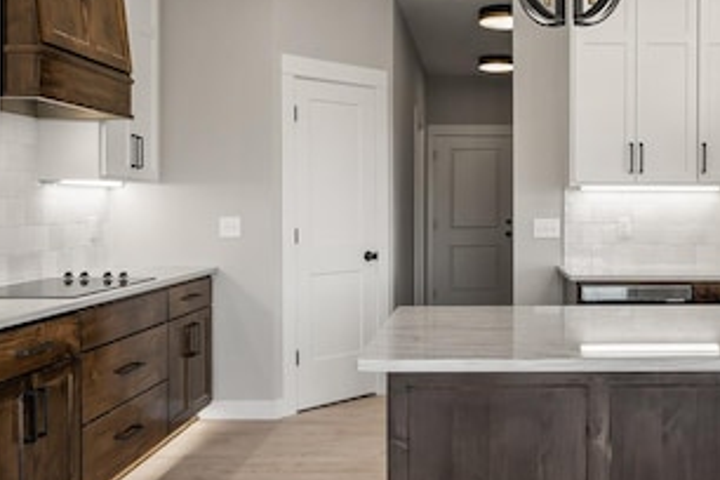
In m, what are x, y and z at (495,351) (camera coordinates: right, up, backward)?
(0.36, -0.29, -2.17)

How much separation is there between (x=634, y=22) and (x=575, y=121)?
0.65 metres

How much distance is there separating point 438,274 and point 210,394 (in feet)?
12.7

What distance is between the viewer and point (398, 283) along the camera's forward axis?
629cm

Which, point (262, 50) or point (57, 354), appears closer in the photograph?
point (57, 354)

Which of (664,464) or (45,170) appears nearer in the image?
(664,464)

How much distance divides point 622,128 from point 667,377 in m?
2.67

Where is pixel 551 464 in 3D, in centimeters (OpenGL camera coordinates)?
(52, -61, -222)

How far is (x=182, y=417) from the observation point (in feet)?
14.4

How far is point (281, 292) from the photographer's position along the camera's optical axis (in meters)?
4.94

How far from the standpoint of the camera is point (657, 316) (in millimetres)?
2820

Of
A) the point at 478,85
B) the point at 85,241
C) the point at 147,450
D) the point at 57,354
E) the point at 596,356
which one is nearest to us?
the point at 596,356

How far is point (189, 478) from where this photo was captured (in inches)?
156

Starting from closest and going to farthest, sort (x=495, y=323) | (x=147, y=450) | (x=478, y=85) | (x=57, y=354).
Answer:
1. (x=495, y=323)
2. (x=57, y=354)
3. (x=147, y=450)
4. (x=478, y=85)

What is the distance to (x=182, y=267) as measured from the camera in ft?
16.1

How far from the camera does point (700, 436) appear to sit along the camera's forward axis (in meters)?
2.16

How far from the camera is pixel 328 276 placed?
521 cm

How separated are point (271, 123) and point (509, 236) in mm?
3931

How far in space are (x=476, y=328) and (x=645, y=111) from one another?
2538 millimetres

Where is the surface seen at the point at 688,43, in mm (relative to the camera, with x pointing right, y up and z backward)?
(1853, 1113, -4496)

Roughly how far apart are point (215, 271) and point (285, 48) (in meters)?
1.35

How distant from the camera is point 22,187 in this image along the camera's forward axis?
4.06 meters
